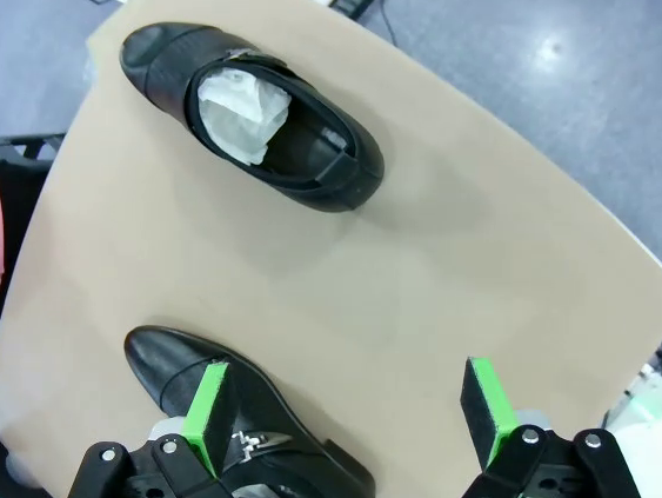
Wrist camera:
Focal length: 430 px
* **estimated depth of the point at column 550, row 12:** 40.4 inches
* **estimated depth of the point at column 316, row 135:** 12.1 inches
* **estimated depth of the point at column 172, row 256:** 14.8 inches
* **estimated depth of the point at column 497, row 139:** 12.2 inches
